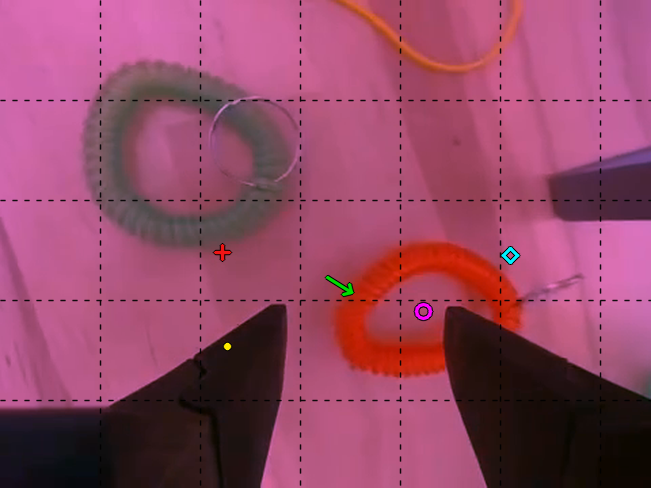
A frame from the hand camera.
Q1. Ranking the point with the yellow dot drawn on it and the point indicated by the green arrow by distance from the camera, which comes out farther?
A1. the point indicated by the green arrow

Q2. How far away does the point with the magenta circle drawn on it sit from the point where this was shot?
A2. 14 centimeters

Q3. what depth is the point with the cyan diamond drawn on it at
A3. 15 centimeters

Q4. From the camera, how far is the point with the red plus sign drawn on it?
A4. 13 centimeters

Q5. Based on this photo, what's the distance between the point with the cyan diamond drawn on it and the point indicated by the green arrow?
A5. 6 centimeters

